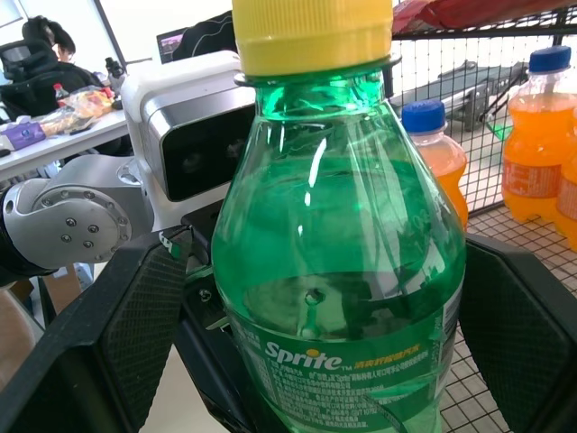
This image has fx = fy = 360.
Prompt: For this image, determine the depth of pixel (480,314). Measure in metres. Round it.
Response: Around 0.08m.

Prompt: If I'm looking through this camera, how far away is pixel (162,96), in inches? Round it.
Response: I'd say 5in.

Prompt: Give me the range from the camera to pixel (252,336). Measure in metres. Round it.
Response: Somewhere near 0.08m.

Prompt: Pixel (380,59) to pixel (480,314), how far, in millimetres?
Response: About 58mm apart.

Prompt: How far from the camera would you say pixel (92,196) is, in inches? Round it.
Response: 8in or so.

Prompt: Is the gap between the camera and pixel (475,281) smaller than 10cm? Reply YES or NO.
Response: YES.

